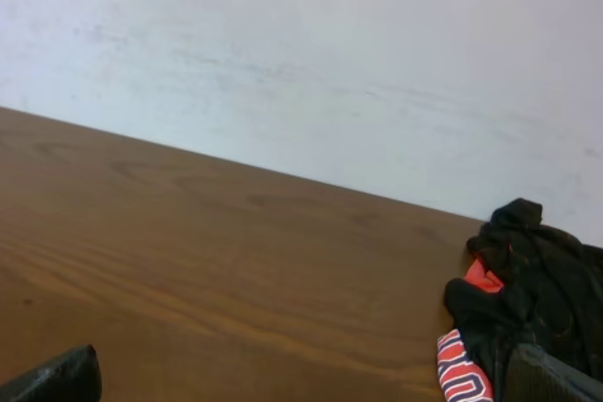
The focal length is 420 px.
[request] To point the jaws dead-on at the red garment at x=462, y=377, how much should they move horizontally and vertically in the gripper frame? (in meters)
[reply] It's 0.124 meters right and 0.167 meters down.
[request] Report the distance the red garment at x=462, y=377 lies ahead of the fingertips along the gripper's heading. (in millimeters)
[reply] Close to 173 millimeters.
